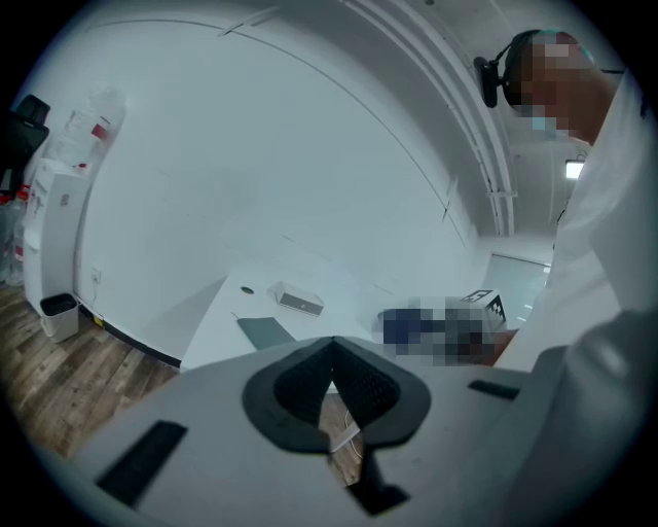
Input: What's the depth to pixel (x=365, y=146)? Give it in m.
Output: 0.939
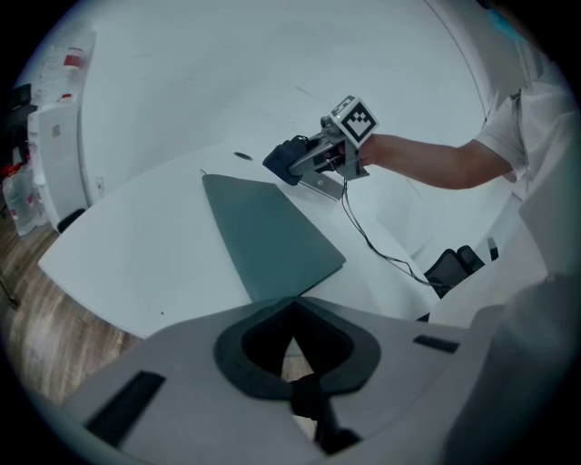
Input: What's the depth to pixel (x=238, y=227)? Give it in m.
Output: 0.153
